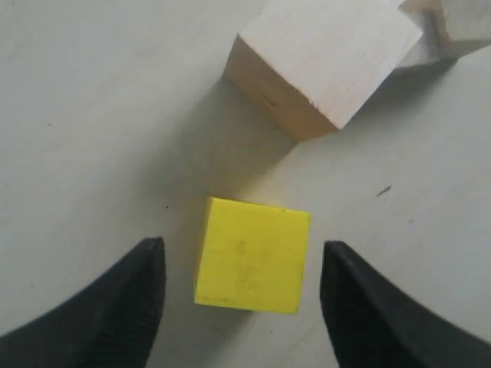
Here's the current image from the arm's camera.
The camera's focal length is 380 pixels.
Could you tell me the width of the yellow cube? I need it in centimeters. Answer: Best guess: 5.9 centimetres.
